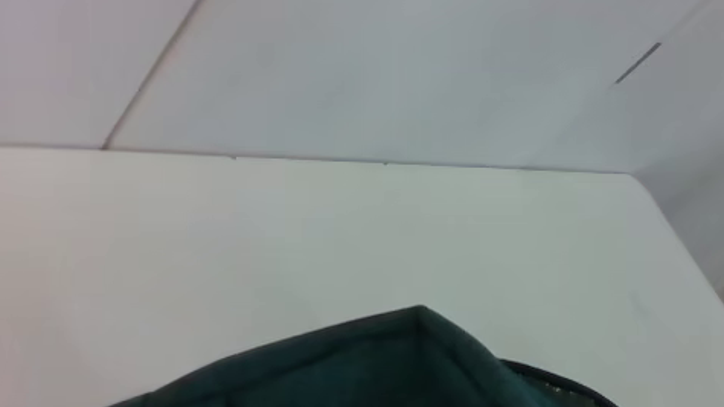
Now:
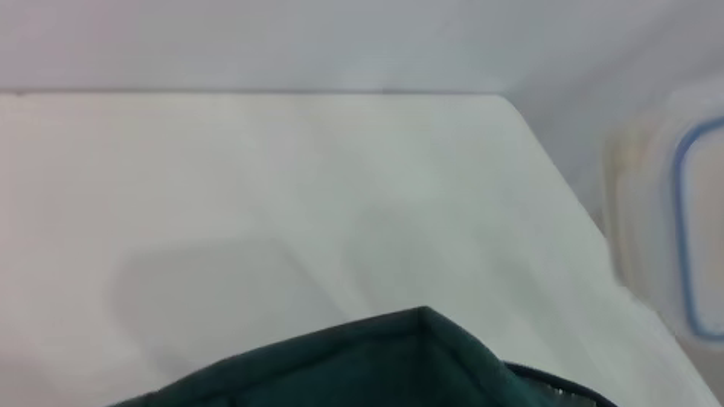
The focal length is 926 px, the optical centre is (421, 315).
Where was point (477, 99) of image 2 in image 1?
[610, 179]
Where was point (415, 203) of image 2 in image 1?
[552, 270]
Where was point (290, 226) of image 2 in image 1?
[444, 284]
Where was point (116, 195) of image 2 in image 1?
[304, 250]
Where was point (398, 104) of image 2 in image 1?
[538, 181]
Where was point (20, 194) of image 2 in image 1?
[231, 245]
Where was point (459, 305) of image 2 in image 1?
[592, 365]
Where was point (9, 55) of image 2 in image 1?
[229, 130]
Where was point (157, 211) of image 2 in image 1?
[336, 265]
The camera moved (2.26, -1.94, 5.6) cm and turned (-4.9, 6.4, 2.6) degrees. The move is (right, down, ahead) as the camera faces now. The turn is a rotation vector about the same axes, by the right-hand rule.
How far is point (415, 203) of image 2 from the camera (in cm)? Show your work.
In image 1: (552, 270)
Lens distortion: small
Without the rotation = (552, 270) rotated by (4.9, -6.4, -2.6) degrees = (444, 187)
Parallax in x = 444 - 415 = 29 px
Pixels from centre = 444 - 421 = 23 px
Depth = (focal length * move right - pixels from centre * move ahead) / parallax = (926 * 2.26 - 23 * 5.6) / 29 = (2092.76 - 128.8) / 29 = 1963.96 / 29 = 67.7 cm
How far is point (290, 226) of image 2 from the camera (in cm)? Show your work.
In image 1: (444, 284)
Lens distortion: small
Without the rotation = (444, 284) rotated by (4.9, -6.4, -2.6) degrees = (337, 205)
Parallax in x = 337 - 290 = 47 px
Pixels from centre = 337 - 421 = -84 px
Depth = (focal length * move right - pixels from centre * move ahead) / parallax = (926 * 2.26 - (-84) * 5.6) / 47 = (2092.76 - (-470.4)) / 47 = 2563.16 / 47 = 54.5 cm
